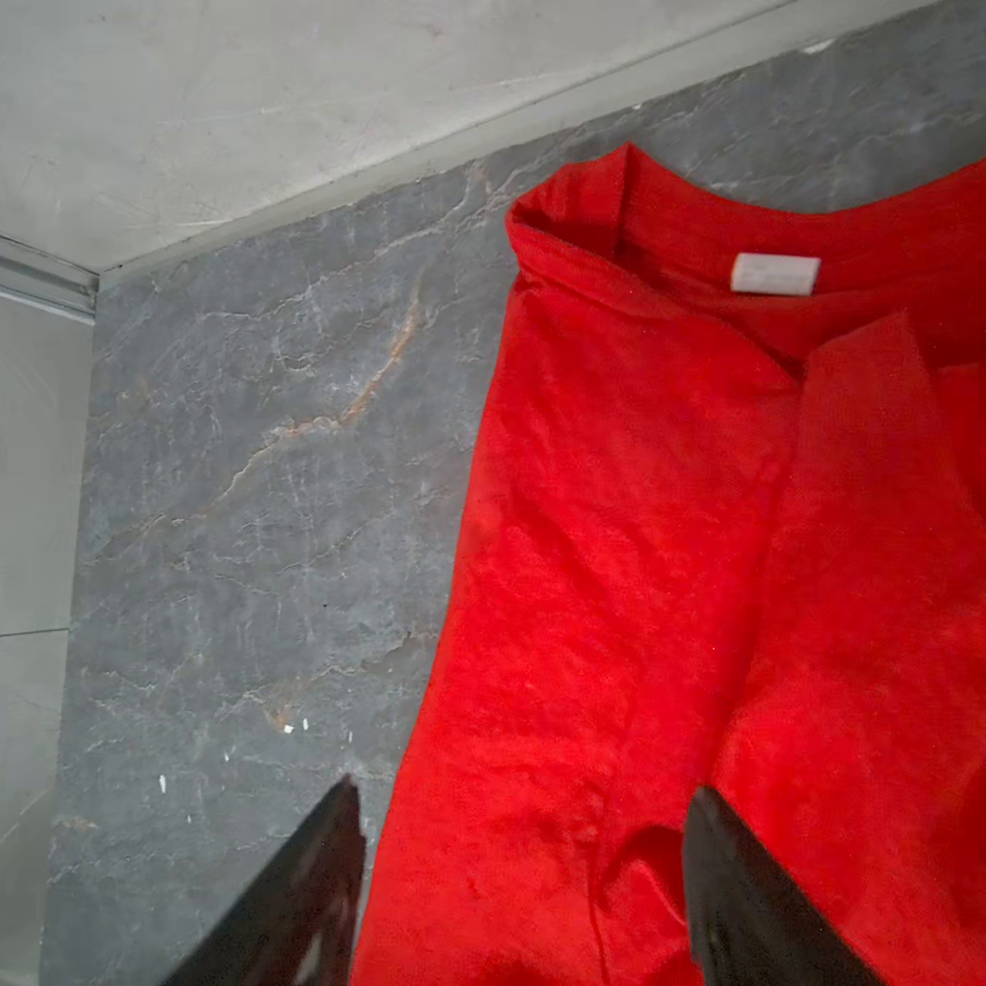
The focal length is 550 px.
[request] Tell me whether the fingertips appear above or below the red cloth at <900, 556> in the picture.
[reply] Below.
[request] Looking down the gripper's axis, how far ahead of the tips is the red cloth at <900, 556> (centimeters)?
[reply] 6.5cm.
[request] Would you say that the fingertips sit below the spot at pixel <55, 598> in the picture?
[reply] Yes.
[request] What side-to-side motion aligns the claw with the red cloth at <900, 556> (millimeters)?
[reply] Right: 104mm.
